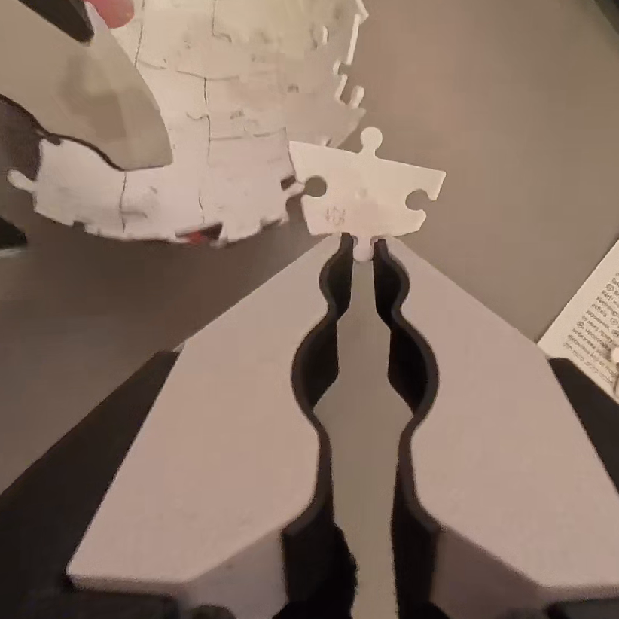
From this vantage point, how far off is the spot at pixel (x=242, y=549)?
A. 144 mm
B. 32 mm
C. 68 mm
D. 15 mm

C.

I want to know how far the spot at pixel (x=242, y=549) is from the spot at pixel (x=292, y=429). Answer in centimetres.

1.9 cm.

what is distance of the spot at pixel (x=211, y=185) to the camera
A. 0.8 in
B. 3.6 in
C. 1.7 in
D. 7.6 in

D.

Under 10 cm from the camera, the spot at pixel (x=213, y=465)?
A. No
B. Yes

B.

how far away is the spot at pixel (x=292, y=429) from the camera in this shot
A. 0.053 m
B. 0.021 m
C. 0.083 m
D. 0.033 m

C.

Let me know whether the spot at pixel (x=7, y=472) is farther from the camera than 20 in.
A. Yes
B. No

B.

